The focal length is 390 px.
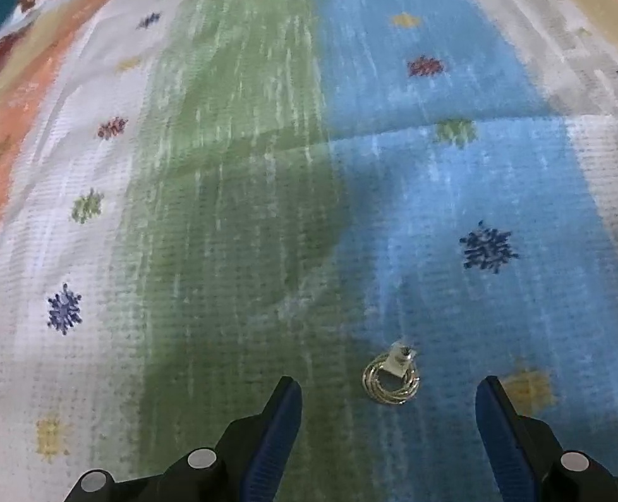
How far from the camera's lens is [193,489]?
66mm

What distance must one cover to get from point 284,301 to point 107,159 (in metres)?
0.137

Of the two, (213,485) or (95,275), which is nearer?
(213,485)

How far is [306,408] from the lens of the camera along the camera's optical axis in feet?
0.404

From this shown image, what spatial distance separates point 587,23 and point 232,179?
0.934 ft

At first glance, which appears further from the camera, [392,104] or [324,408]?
[392,104]

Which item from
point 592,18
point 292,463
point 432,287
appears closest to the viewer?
point 292,463

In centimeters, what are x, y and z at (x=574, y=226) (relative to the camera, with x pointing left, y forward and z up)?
(-11.0, 13.5, 1.3)

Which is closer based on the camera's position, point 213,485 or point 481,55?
point 213,485

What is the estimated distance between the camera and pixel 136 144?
195 millimetres

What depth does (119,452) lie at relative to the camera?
12.0 cm

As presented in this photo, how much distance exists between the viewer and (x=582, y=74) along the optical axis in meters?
0.176

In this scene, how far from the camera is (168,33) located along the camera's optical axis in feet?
0.802

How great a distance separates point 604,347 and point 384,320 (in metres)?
0.087

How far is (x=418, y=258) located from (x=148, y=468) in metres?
0.128

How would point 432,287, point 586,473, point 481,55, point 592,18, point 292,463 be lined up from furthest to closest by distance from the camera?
point 592,18 > point 481,55 > point 432,287 > point 292,463 > point 586,473

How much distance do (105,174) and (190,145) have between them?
0.170 ft

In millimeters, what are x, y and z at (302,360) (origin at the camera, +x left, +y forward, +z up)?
(3, 132, -38)

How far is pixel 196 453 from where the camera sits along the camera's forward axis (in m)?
0.079

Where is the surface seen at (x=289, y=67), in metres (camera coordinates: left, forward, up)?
(0.015, 0.204, 0.103)

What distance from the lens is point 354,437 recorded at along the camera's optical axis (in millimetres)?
116

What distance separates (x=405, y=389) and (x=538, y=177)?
109mm

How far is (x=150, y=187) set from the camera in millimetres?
179
